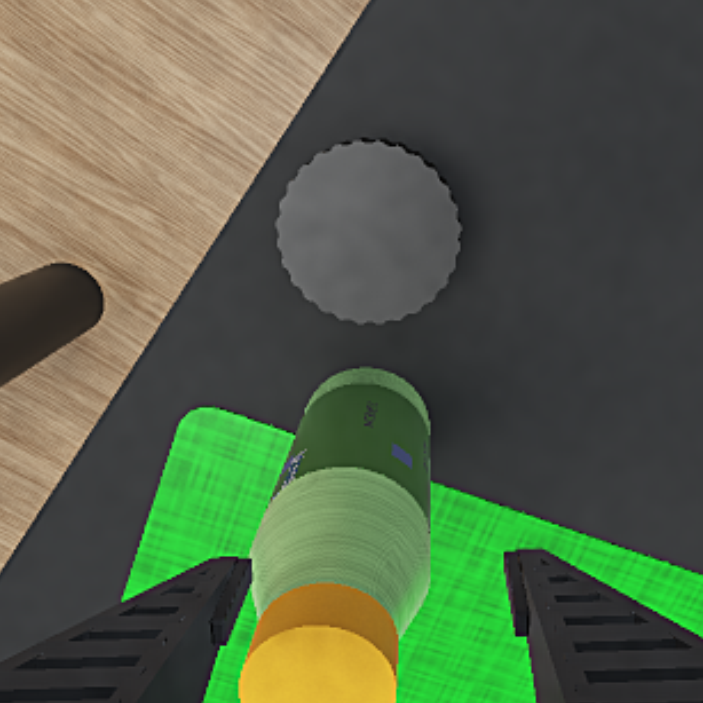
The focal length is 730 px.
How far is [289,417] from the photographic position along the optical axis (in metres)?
0.264

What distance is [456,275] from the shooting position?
24.2cm

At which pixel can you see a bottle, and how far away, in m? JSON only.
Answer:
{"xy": [342, 555], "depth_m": 0.159}

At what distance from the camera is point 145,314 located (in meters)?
0.946

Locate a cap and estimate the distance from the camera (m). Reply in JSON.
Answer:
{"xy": [369, 230], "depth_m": 0.217}

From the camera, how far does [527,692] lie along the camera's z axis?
0.291 meters

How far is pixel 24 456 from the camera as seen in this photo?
102.4 centimetres

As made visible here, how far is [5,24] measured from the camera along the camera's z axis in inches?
33.73

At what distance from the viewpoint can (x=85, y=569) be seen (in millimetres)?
291

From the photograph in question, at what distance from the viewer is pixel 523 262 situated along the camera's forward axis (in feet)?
0.781

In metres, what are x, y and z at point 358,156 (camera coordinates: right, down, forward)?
(0.003, -0.055, 0.210)

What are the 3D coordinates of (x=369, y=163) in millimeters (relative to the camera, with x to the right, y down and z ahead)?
(6, -54, 211)
